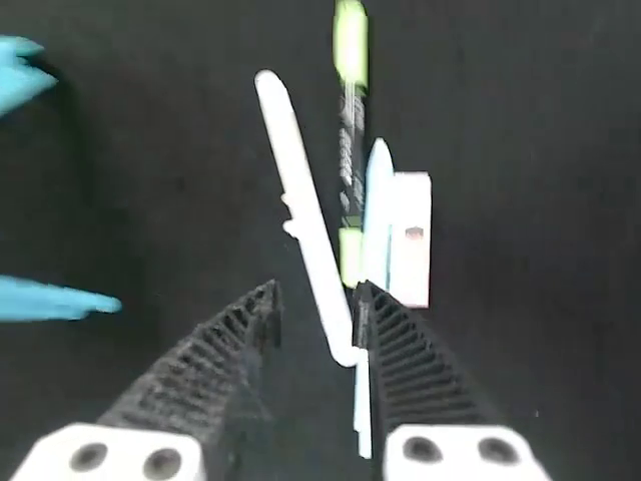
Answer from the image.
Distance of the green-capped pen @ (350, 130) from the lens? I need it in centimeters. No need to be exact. 22 centimeters
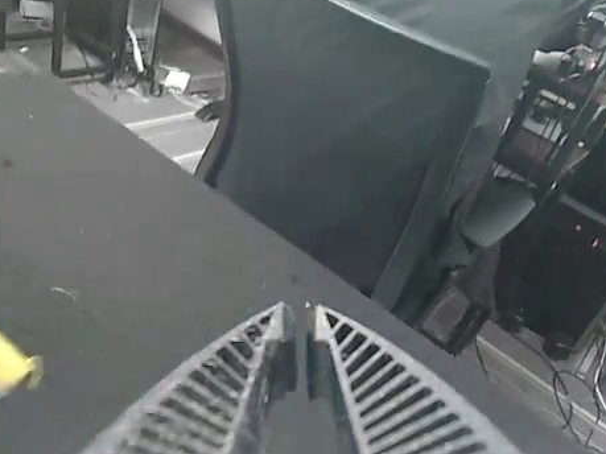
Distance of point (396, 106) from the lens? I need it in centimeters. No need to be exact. 65 centimeters
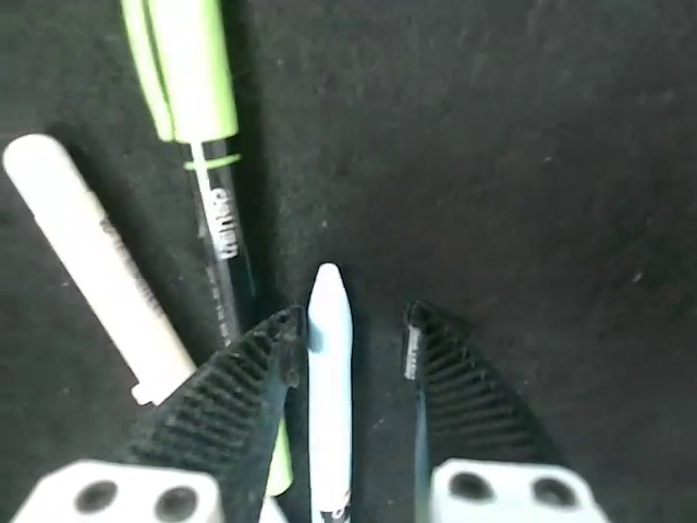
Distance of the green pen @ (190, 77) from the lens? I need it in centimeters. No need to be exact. 10 centimeters
